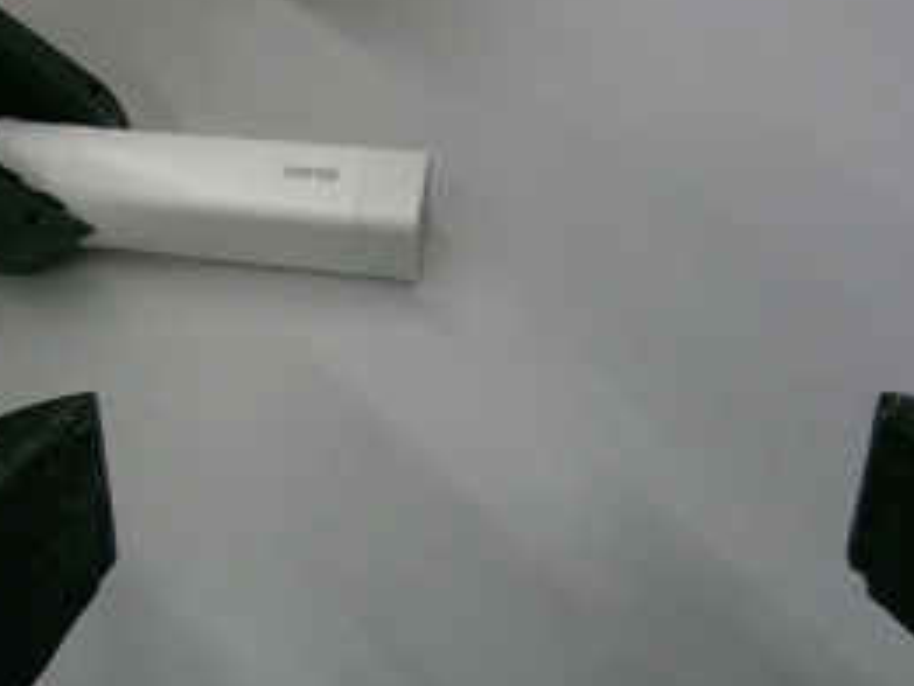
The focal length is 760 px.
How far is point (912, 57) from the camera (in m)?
0.178
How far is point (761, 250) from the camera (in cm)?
15.4
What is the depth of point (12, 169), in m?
0.147
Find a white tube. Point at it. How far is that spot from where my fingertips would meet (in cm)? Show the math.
Where the fingertips would meet: at (468, 407), depth ≈ 11.2 cm
White tube: at (313, 208), depth ≈ 14.5 cm
Ahead = object depth − fingertip depth = 14.5 − 11.2 = 3.3 cm
Right of the fingertips ≈ -2.7 cm
Down from the fingertips ≈ -3.6 cm
Straight-line distance = √(ahead² + right² + down²) = √(3.3² + (-2.7)² + (-3.6)²) = 5.6 cm
